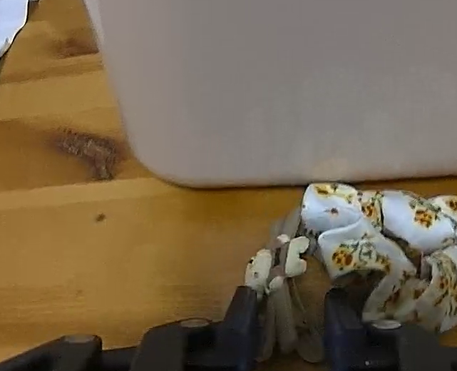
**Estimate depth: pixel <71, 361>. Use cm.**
8.8

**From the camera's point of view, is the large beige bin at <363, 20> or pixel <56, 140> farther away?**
pixel <56, 140>

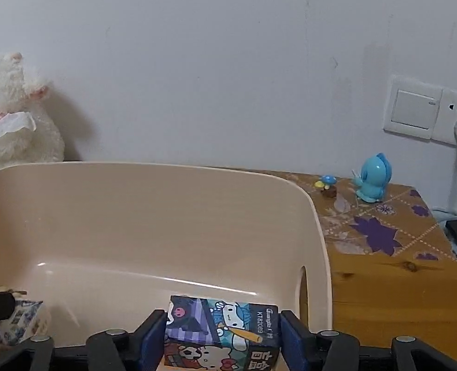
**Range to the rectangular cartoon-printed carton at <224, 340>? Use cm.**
11.8

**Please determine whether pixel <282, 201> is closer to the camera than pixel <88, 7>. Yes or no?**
Yes

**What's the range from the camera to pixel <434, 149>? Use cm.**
50.2

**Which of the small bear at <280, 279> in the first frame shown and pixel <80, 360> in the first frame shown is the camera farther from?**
small bear at <280, 279> in the first frame shown

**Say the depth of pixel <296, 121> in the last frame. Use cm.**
51.0

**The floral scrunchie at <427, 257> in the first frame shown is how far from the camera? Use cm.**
15.0

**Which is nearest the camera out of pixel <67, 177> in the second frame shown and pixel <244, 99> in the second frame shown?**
pixel <67, 177> in the second frame shown

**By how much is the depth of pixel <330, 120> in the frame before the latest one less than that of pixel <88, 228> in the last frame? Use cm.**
14.1

